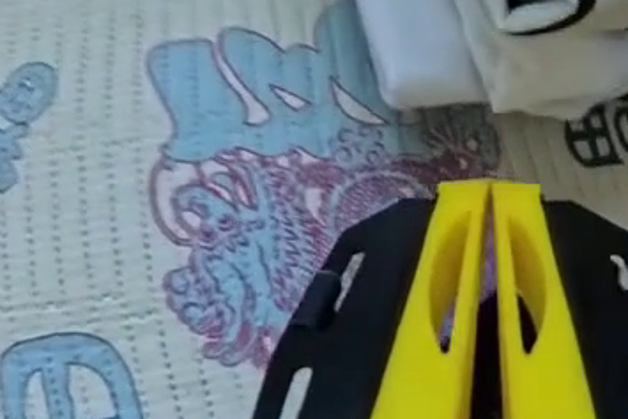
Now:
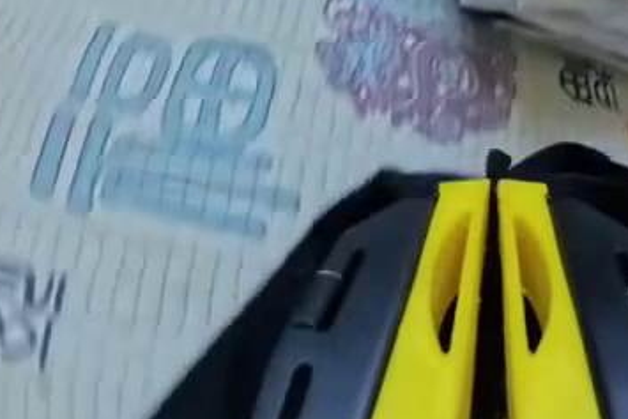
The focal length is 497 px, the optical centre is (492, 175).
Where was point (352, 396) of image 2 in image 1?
on the gripper
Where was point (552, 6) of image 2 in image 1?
[557, 91]
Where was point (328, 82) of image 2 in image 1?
[210, 345]
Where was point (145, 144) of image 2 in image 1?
out of view
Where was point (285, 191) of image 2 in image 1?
out of view
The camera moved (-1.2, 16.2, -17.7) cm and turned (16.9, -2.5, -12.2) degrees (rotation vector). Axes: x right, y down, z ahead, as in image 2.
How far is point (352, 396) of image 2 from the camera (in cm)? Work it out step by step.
In image 1: it moves with the camera, so can't triangulate
Depth by eye: about 7.1 cm
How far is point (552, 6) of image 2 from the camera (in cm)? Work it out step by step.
In image 1: (557, 91)
Lens distortion: small
With the camera's turn undone = (557, 91) rotated by (-16.9, 2.5, 12.2) degrees = (580, 256)
Disparity in y = 256 - 6 = 250 px
Pixels from centre = 256 - 175 = 81 px
Depth = (focal length * move down - pixels from centre * move ahead) / disparity = (497 * 16.2 - 81 * (-17.7)) / 250 = (8051.4 - (-1433.7)) / 250 = 9485.1 / 250 = 37.9 cm
